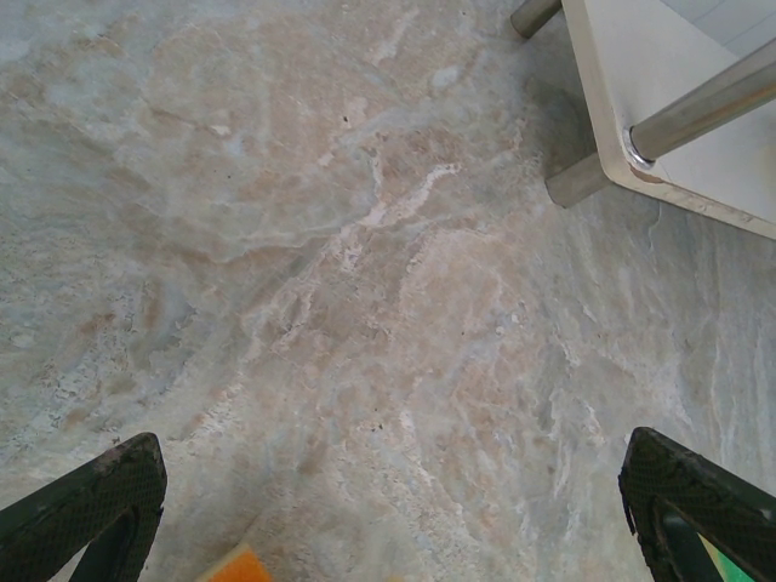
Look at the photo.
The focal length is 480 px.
the metal leg seen at column 583, row 178 horizontal offset from tool tip (centimetres; positive means right) ... 13.2
end effector approach offset of the metal leg seen at column 583, row 178 (centimetres) ... 25.4
